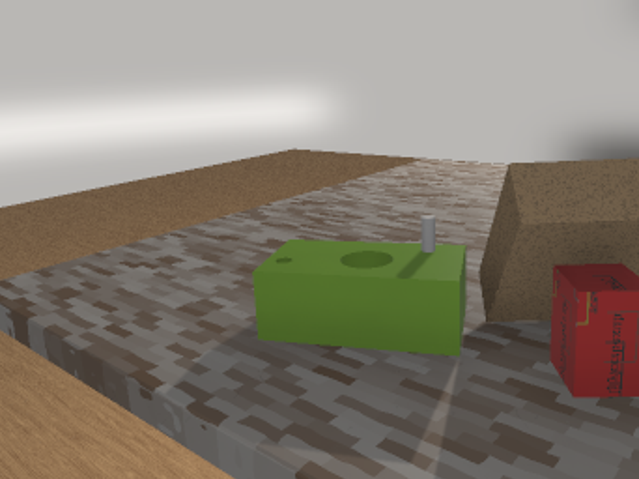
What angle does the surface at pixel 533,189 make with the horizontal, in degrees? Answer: 42 deg
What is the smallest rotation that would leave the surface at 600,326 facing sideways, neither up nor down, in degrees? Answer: 0 deg
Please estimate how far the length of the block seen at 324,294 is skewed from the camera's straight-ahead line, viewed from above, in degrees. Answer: 73 deg
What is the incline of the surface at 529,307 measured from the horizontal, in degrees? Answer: 48 deg
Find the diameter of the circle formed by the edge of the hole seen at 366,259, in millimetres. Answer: 39 millimeters
